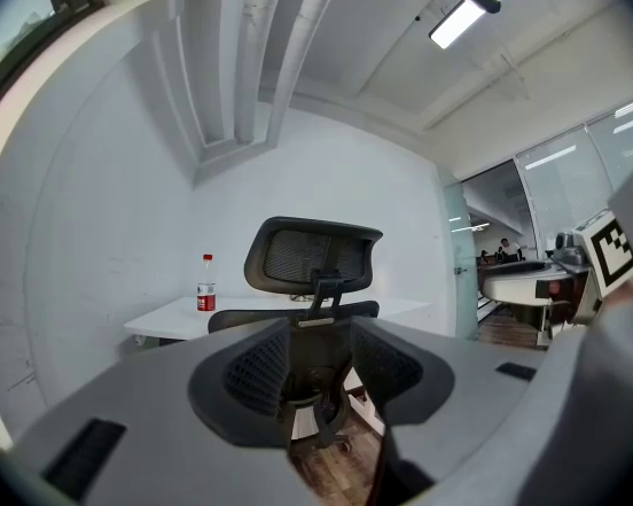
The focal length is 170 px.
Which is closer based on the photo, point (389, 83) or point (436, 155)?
point (389, 83)

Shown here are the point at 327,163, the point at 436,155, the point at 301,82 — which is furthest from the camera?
the point at 436,155

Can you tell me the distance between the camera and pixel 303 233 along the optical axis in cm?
37.4

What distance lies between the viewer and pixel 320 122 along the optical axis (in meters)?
1.36

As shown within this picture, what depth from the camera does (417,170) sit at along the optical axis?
177.3 cm

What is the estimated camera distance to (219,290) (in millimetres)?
971

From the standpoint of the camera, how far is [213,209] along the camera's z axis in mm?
998

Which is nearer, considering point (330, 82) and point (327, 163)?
point (327, 163)

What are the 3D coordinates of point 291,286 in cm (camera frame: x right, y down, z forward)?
(-5.3, 7.3, 37.3)

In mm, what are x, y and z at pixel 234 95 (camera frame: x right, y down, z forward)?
(-478, -888, 703)

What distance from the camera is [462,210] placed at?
6.727 ft

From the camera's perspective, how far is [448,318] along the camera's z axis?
66.94 inches

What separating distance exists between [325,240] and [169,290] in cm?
85.6

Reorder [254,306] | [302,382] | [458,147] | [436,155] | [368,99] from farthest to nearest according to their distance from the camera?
1. [436,155]
2. [458,147]
3. [368,99]
4. [254,306]
5. [302,382]

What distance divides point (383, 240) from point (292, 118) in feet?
4.43

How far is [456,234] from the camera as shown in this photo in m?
1.90

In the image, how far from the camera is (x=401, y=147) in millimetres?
1734

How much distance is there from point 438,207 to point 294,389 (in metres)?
2.29

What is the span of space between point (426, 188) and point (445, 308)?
1.42m

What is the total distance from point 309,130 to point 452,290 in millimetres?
2345

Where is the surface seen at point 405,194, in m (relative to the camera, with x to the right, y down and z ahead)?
(0.925, -0.594, 1.610)

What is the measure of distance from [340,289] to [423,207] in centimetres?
185.8

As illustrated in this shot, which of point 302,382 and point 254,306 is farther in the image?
point 254,306
